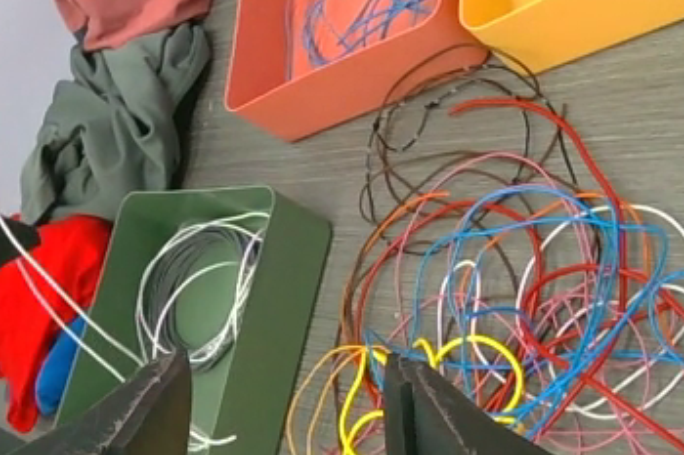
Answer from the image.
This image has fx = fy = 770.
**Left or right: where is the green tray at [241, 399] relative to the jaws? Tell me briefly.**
I'm going with left.

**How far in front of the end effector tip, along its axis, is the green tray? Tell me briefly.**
About 16.3cm, forward only.

